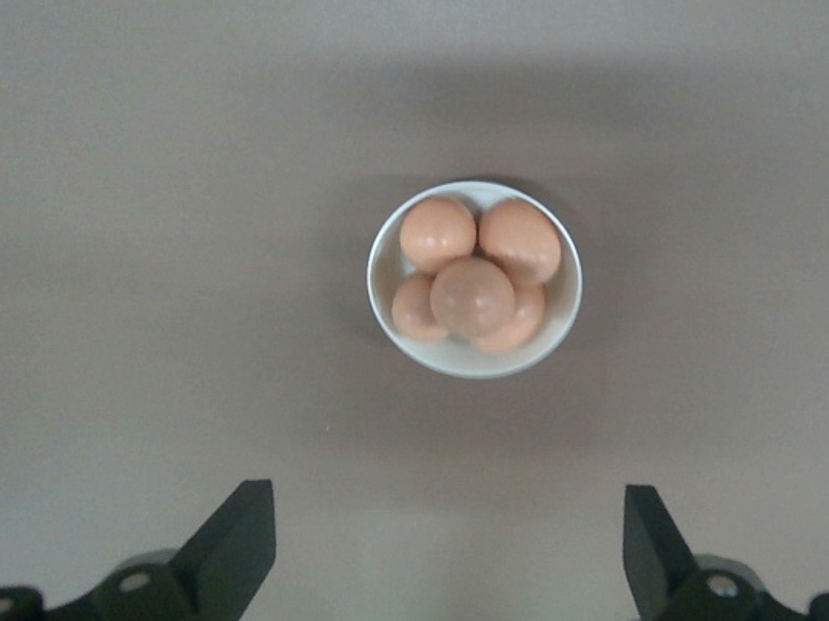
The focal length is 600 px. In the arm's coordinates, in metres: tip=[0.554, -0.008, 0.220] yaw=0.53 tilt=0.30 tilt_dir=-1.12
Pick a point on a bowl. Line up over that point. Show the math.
Bowl: at (561, 316)
Spot straight below the gripper: (475, 285)
Error right in the picture ≈ 0.047 m
Error up in the picture ≈ -0.036 m
Picture right, in the arm's axes = (cos(yaw), sin(yaw)) = (cos(0.53), sin(0.53)) = (0.863, 0.506)
Picture up, in the arm's axes = (-sin(yaw), cos(yaw)) = (-0.506, 0.863)
Move = error right × picture right + error up × picture up = 0.047 × (0.863, 0.506) + (-0.036) × (-0.506, 0.863) = (0.059, -0.007) m
Target = tip + move = (0.554, -0.008) + (0.059, -0.007) = (0.613, -0.015) m
Distance to move = √(0.059² + (-0.007)²) = 0.059 m
Already lined up (within 0.02 m)? 0.059 ≥ 0.02, so no
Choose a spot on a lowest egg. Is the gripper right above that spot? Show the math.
Lowest egg: at (446, 275)
Spot straight below the gripper: (475, 285)
Error right in the picture ≈ -0.015 m
Error up in the picture ≈ 0.002 m
Picture right, in the arm's axes = (cos(yaw), sin(yaw)) = (cos(0.53), sin(0.53)) = (0.863, 0.506)
Picture up, in the arm's axes = (-sin(yaw), cos(yaw)) = (-0.506, 0.863)
Move = error right × picture right + error up × picture up = -0.015 × (0.863, 0.506) + 0.002 × (-0.506, 0.863) = (-0.014, -0.006) m
Target = tip + move = (0.554, -0.008) + (-0.014, -0.006) = (0.540, -0.014) m
Distance to move = √((-0.014)² + (-0.006)²) = 0.015 m
Lined up (within 0.02 m)? 0.015 < 0.02, so yes
